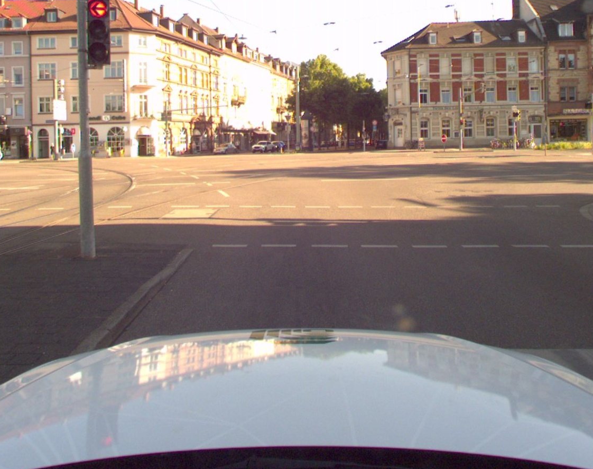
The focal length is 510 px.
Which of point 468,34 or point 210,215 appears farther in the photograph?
point 468,34

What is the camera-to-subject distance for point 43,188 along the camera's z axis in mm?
15888

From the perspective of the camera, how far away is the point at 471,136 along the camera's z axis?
57.1 meters

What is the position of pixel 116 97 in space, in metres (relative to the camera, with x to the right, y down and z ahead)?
(-20.48, -15.21, 55.80)

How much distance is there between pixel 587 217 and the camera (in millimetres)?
9596

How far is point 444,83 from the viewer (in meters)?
55.7

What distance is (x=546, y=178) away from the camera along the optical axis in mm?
16464

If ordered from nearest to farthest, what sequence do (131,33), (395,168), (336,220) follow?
1. (336,220)
2. (395,168)
3. (131,33)

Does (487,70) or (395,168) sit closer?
(395,168)

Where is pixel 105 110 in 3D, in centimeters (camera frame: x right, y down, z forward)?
(-2169, -1376, 5613)

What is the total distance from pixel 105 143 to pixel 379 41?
43.1m

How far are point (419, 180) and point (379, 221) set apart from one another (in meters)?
8.08

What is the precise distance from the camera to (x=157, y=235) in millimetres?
7755

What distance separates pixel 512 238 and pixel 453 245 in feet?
3.58

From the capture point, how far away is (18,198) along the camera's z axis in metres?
13.1

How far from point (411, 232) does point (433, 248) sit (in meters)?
1.08

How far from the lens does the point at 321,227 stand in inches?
334

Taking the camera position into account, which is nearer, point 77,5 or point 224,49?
point 77,5

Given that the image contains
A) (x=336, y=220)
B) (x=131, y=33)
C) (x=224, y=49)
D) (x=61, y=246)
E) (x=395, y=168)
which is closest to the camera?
(x=61, y=246)

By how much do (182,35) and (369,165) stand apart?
1991 inches

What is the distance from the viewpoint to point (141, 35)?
55.0 metres

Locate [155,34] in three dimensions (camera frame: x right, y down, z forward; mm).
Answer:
(-16445, -22749, 55898)

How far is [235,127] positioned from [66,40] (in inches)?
1137
